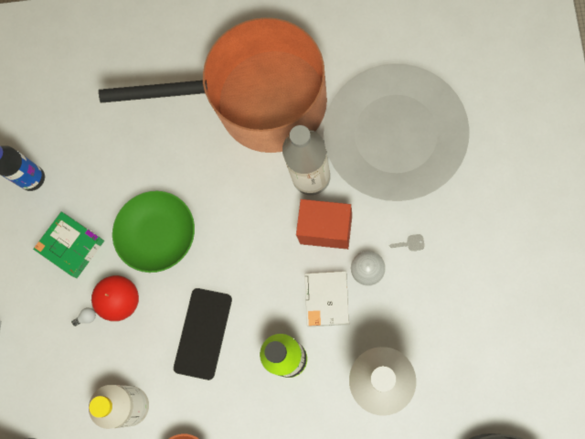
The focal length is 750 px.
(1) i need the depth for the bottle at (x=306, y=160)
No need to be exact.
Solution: The camera sees the bottle at (x=306, y=160) at a depth of 1.1 m.
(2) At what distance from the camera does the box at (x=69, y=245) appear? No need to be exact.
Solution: Looking through the camera, the box at (x=69, y=245) is about 1.3 m away.
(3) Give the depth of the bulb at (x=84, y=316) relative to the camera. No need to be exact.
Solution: From the lens, the bulb at (x=84, y=316) is about 1.3 m away.
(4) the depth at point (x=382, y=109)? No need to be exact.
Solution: Point (x=382, y=109) has a depth from the camera of 1.3 m.
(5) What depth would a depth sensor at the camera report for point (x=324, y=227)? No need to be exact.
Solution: Measured from the camera, point (x=324, y=227) is 1.2 m away.
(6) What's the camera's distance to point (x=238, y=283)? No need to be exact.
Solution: The distance from the camera to point (x=238, y=283) is 1.3 m.
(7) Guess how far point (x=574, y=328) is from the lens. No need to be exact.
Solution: The z-distance from the camera to point (x=574, y=328) is 1.2 m.
